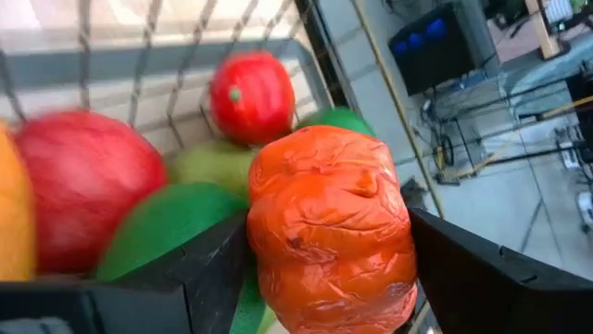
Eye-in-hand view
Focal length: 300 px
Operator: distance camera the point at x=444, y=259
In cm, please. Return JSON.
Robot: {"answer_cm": 8.0}
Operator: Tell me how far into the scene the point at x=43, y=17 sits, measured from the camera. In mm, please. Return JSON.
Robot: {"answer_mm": 192}
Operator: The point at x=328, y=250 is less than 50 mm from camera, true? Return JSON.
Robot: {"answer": false}
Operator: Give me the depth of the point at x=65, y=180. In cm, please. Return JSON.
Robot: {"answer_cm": 11.9}
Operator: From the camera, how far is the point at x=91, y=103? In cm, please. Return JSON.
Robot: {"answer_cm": 20.0}
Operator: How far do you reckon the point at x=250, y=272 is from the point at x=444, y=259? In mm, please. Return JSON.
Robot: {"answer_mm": 61}
